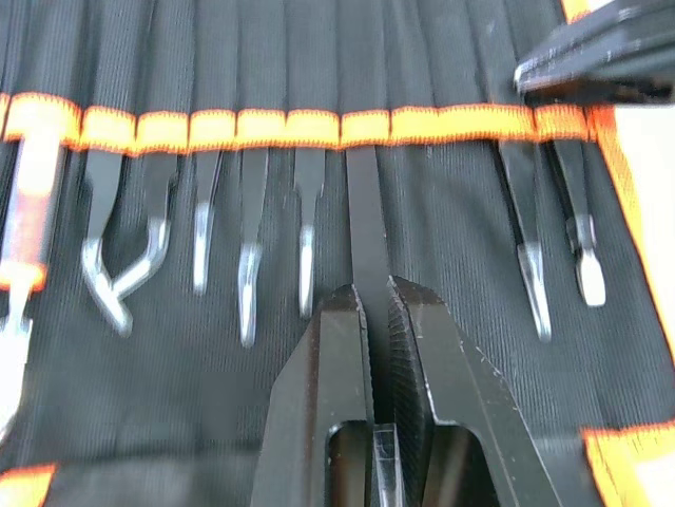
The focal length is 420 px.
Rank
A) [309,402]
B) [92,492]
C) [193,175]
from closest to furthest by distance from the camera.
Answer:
[309,402] < [92,492] < [193,175]

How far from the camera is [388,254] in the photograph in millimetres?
113

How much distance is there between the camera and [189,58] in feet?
0.435

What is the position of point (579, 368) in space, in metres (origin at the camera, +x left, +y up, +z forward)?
(-0.065, -0.031, 0.110)

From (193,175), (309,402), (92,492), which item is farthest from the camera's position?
(193,175)

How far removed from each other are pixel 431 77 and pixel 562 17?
0.178 ft

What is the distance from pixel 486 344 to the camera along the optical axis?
4.28 inches

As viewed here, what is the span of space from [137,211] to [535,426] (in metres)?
0.120

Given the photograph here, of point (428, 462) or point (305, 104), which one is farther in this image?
point (305, 104)

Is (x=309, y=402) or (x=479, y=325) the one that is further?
(x=479, y=325)

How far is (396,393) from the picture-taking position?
80 millimetres

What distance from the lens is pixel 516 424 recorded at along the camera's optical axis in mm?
58

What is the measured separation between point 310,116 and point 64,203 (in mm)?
75

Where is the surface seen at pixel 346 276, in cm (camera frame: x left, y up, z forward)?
(-0.2, -0.6, 11.3)

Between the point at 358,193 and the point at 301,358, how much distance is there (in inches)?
2.46

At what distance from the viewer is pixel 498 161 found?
0.419 ft

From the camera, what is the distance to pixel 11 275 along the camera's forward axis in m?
0.105

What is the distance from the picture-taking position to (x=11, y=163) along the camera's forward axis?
117 millimetres

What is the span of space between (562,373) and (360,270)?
0.060 meters

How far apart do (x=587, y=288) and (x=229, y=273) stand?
0.100 meters

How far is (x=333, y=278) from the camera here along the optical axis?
0.373 ft

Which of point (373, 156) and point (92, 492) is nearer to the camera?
point (92, 492)

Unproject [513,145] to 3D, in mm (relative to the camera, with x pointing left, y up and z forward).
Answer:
(-54, 33, 127)
